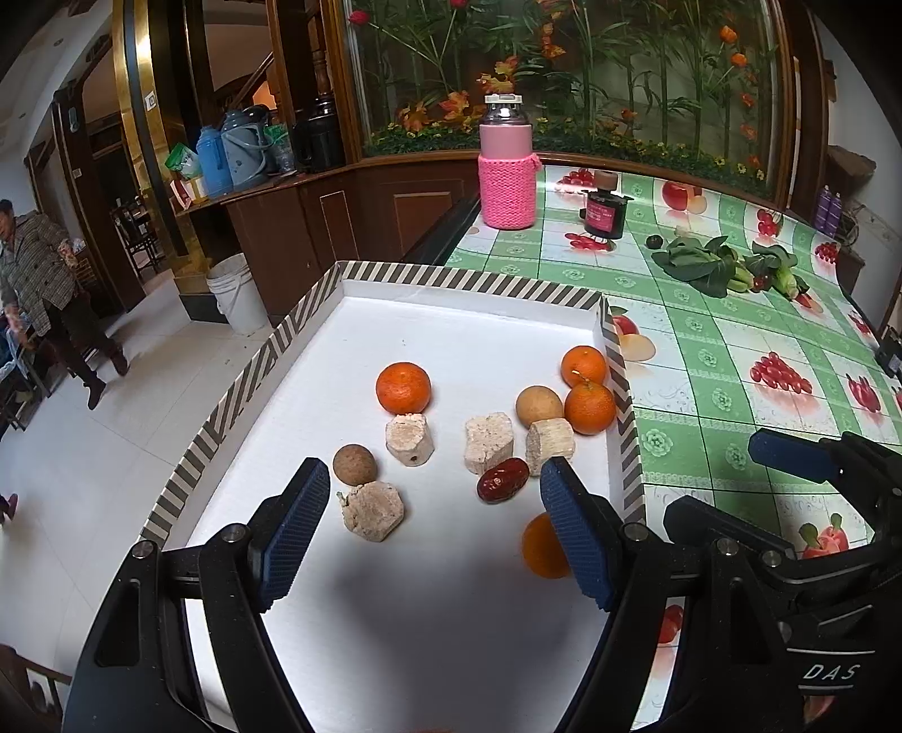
<question>With the camera as the reference point, is the red date closer or farther than the dark jar?</question>
<answer>Closer</answer>
<question>Please state whether the red date is down or up from the pink-sleeved bottle in the image frame.</question>
<answer>Down</answer>
<question>Up or down in the image: which way must the dark jar move to reach the red date?</question>
<answer>Down</answer>
<question>What depth direction, closer to the camera or farther from it, takes the red date to the pink-sleeved bottle?</question>
<answer>Farther</answer>
